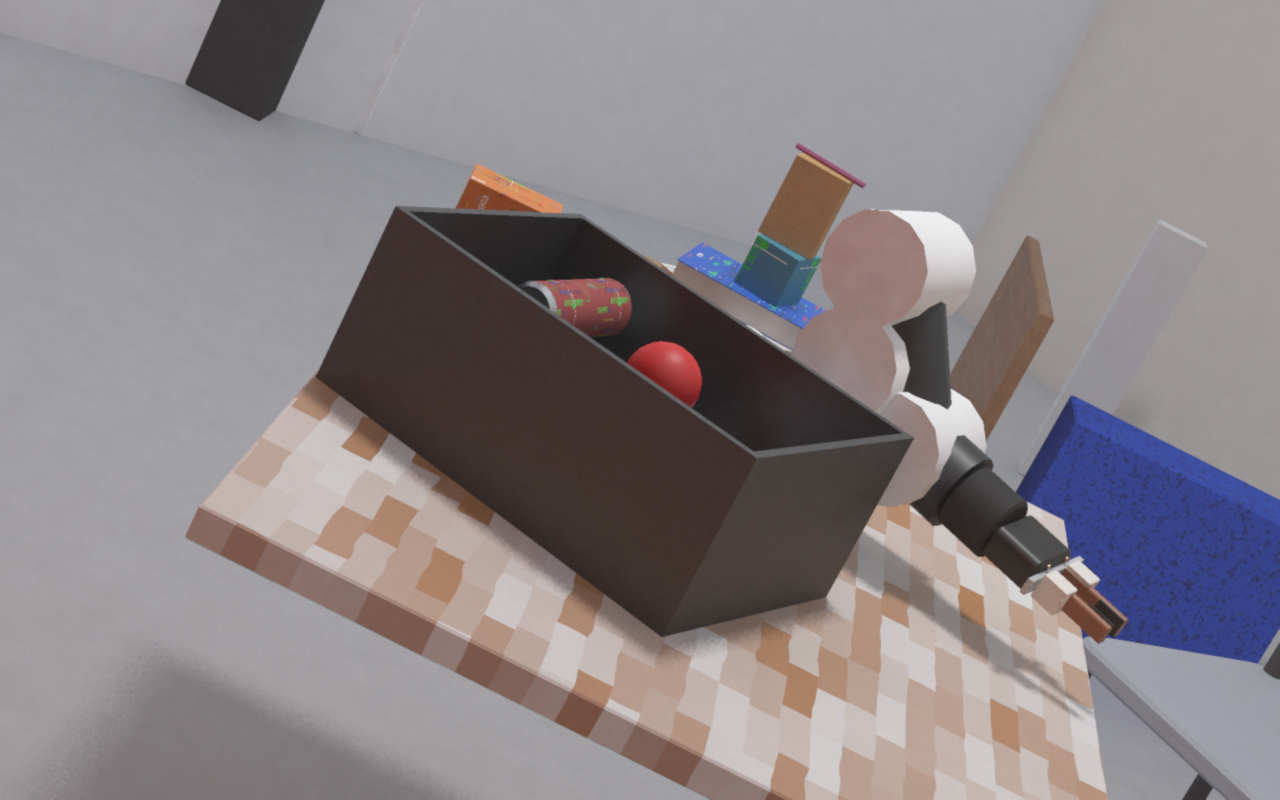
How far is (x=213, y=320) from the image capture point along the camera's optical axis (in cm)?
422.3

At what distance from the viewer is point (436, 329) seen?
2135 mm

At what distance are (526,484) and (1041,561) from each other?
519mm

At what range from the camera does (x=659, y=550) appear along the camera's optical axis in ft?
6.674

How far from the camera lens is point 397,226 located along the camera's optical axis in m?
2.150

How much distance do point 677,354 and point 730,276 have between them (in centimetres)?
43.8

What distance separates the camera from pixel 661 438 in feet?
6.658

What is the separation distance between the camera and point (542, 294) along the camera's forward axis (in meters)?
2.233

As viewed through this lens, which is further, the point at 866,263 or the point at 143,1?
the point at 143,1

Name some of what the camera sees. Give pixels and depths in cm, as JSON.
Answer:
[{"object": "can", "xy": [585, 303], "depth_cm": 227.2}]

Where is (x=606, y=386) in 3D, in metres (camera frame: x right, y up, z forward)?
(-0.027, 0.011, 2.053)

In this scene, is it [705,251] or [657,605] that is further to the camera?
[705,251]

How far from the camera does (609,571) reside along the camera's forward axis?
6.754 feet

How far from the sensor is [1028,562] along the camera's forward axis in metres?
2.323

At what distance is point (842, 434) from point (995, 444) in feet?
11.788

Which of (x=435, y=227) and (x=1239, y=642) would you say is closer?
(x=435, y=227)

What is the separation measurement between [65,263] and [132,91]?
111.2 cm

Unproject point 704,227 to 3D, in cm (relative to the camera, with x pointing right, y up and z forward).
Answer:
(16.1, 43.0, 633.8)
